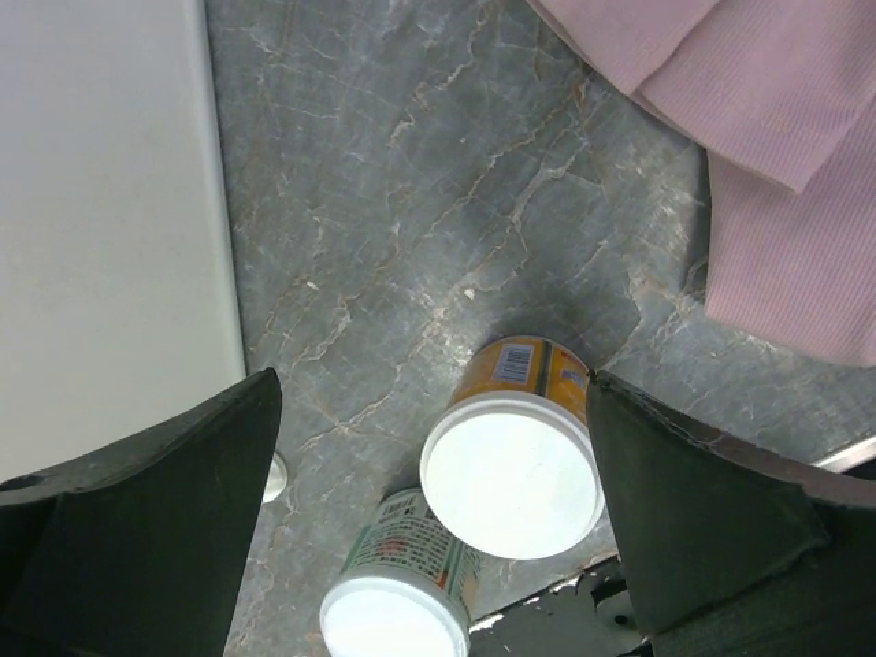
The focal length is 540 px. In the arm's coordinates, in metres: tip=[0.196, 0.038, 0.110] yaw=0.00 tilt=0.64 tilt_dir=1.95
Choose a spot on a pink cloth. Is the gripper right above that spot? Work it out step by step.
Pink cloth: at (768, 82)
Going straight down, the gripper lands at: (493, 302)
Gap right in the image ≈ 0.089 m
Gap up in the image ≈ 0.085 m
Image right, in the arm's axes = (cos(yaw), sin(yaw)) = (cos(0.00), sin(0.00)) = (1.000, 0.000)
Image up, in the arm's axes = (-sin(yaw), cos(yaw)) = (0.000, 1.000)
Move = gap right · image right + gap up · image up = 0.089 · (1.000, 0.000) + 0.085 · (0.000, 1.000) = (0.089, 0.085) m
Goal = tip + move = (0.196, 0.038) + (0.089, 0.085) = (0.285, 0.123) m
Distance to move = √(0.089² + 0.085²) = 0.123 m
Lined up (within 0.02 m)? 0.123 ≥ 0.02, so no
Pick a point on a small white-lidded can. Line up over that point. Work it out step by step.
Small white-lidded can: at (403, 596)
Going straight down, the gripper lands at: (493, 302)
Gap right in the image ≈ -0.022 m
Gap up in the image ≈ -0.111 m
Image right, in the arm's axes = (cos(yaw), sin(yaw)) = (cos(0.00), sin(0.00)) = (1.000, 0.000)
Image up, in the arm's axes = (-sin(yaw), cos(yaw)) = (0.000, 1.000)
Move = gap right · image right + gap up · image up = -0.022 · (1.000, 0.000) + (-0.111) · (0.000, 1.000) = (-0.022, -0.111) m
Goal = tip + move = (0.196, 0.038) + (-0.022, -0.111) = (0.174, -0.073) m
Distance to move = √((-0.022)² + (-0.111)²) = 0.113 m
Lined up to begin with (within 0.02 m)? 0.113 ≥ 0.02, so no
